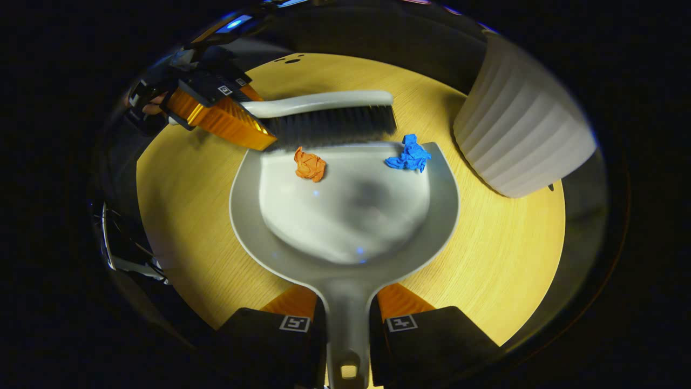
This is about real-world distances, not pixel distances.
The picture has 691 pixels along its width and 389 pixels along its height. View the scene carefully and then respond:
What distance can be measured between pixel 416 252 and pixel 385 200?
6.5cm

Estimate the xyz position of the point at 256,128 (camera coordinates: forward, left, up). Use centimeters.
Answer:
(13.4, 8.4, 7.5)

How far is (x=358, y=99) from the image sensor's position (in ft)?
0.45

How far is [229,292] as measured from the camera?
5.50 inches

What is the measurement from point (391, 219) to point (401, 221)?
0.01m

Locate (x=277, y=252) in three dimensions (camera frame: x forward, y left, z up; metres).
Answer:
(0.137, 0.061, -0.054)

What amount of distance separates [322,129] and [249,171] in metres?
0.09

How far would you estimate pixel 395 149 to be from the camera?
0.593 feet

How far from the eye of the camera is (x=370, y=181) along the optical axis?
176 mm

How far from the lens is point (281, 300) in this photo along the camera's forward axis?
87mm

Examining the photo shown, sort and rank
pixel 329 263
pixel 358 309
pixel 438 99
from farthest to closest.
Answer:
pixel 438 99 → pixel 329 263 → pixel 358 309

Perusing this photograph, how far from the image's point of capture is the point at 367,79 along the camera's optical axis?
282 mm

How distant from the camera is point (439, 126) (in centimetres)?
22.4

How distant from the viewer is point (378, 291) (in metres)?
0.10

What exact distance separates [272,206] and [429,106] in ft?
1.02

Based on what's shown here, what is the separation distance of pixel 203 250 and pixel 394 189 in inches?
9.87

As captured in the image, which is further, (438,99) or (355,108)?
(438,99)

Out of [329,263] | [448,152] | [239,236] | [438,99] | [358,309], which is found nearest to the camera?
[358,309]

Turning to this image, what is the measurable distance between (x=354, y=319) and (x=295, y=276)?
0.06 m

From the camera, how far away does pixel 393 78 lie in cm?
28.8

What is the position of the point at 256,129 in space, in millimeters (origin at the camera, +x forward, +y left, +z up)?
(134, 84, 73)

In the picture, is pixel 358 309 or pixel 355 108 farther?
pixel 355 108

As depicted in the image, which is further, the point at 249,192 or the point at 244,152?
the point at 244,152
